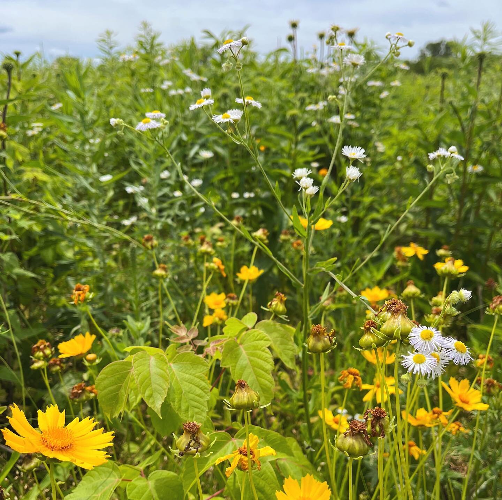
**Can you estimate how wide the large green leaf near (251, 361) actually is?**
1.0 inches

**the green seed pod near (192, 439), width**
0.5 inches

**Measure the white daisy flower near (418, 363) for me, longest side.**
0.6 inches

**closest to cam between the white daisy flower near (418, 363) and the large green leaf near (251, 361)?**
The white daisy flower

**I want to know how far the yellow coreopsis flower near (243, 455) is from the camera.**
11.9 inches

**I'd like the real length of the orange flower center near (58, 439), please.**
0.6 inches

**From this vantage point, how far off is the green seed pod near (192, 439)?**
11.4 inches

